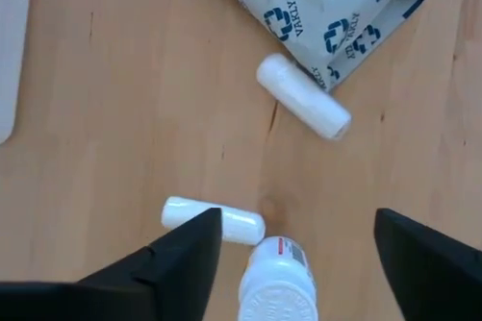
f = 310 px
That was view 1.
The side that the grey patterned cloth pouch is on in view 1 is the right.
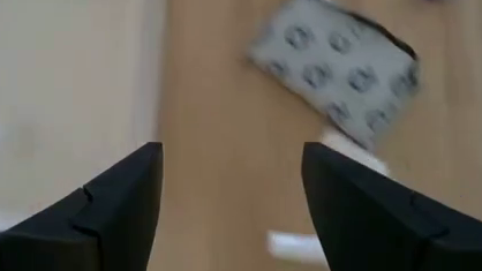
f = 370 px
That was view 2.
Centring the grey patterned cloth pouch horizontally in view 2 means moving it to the left.
